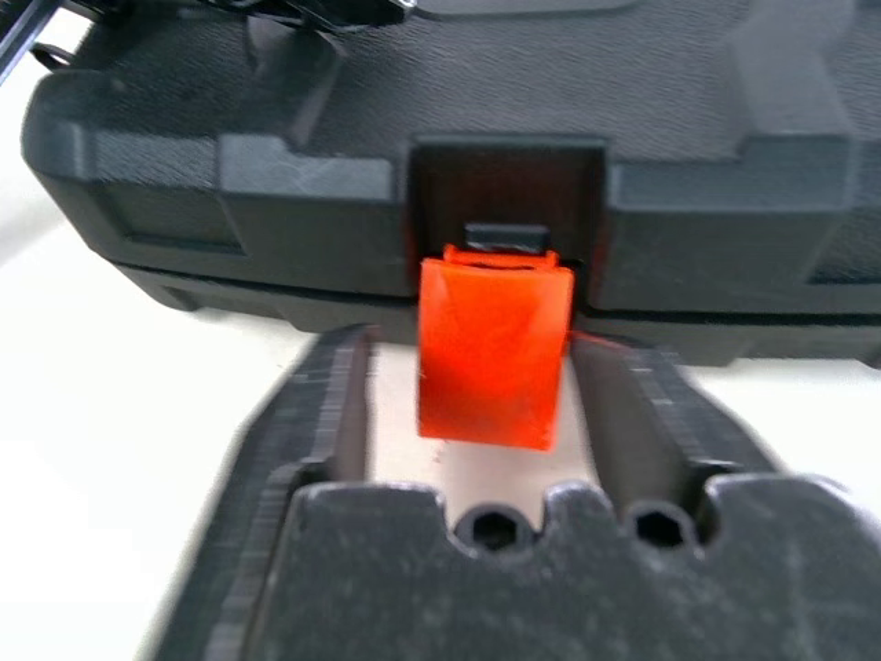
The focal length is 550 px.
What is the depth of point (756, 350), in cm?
13.0
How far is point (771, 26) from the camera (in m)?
0.106
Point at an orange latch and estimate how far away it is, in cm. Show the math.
Pixel: (493, 310)
Endpoints: (484, 442), (499, 254)
Size in pixels = sqrt((499 - 484)**2 + (442 - 254)**2) = 189 px
True size ~ 3.8 cm
Distance from the camera = focal length * true size / size in pixels = 550 * 3.8 / 189 = 11.1 cm
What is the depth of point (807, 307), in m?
0.108
